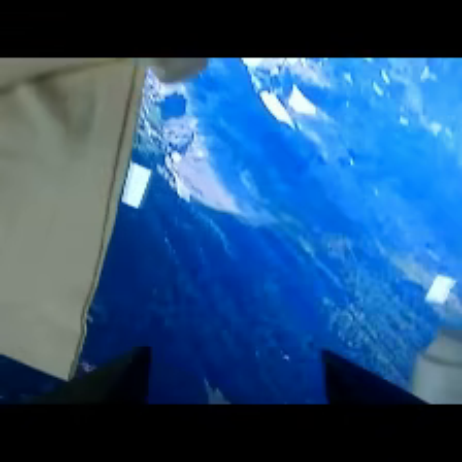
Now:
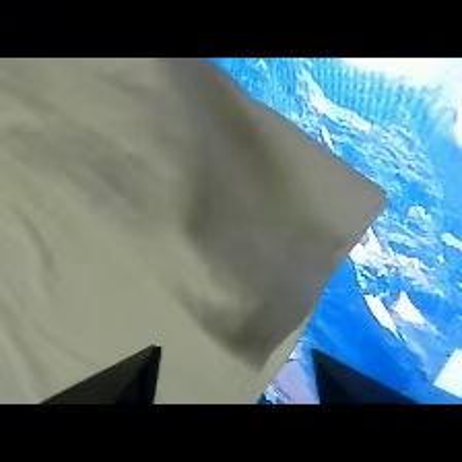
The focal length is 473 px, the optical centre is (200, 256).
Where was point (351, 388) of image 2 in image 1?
on the gripper
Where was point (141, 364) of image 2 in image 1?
on the gripper
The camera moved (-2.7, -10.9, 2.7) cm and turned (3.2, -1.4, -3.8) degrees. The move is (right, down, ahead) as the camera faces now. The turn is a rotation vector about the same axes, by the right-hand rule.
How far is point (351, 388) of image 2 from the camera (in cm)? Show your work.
In image 1: it moves with the camera, so can't triangulate
Depth ~ 12.5 cm
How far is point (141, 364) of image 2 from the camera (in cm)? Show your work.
In image 1: it moves with the camera, so can't triangulate
Depth ~ 14.5 cm
